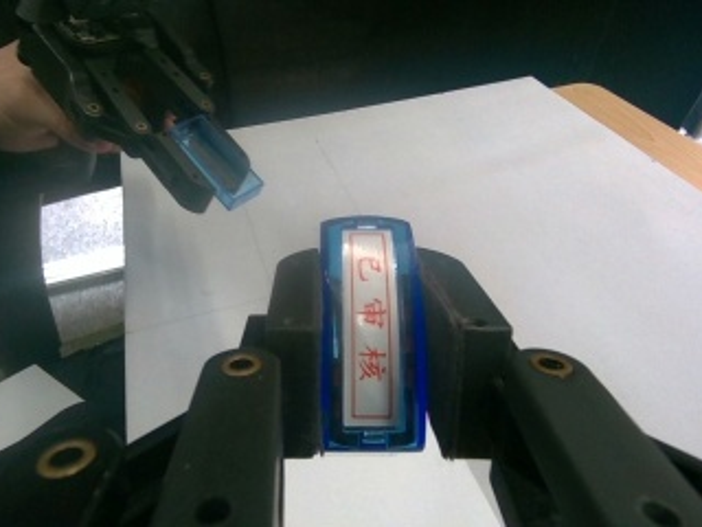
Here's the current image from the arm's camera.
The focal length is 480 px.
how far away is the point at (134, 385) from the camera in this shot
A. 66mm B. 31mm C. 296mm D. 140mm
C
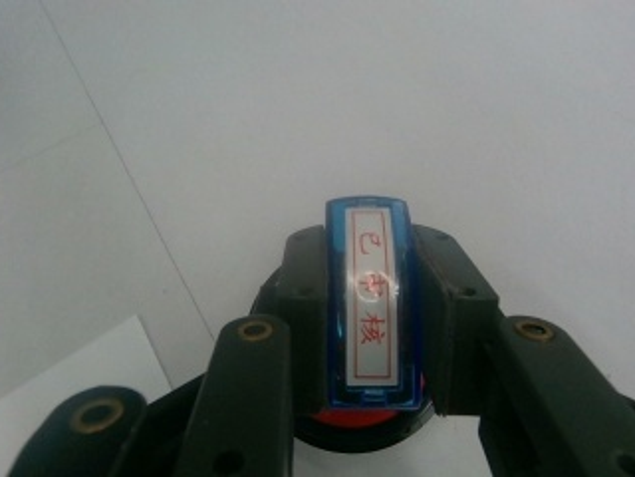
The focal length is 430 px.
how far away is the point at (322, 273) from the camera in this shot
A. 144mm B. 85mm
B
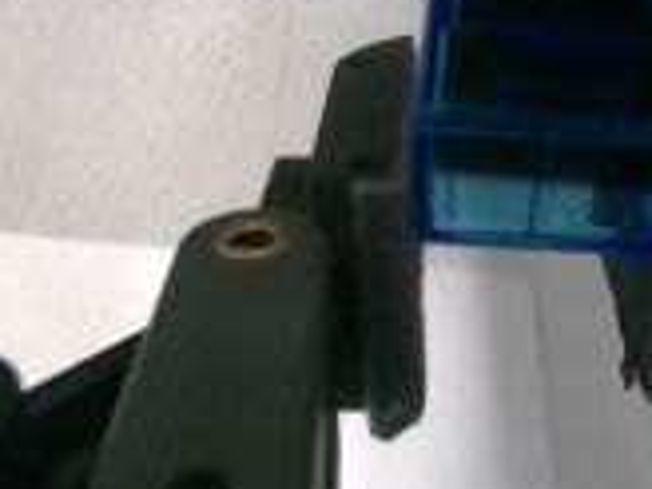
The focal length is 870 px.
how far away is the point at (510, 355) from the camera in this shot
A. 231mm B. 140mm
A
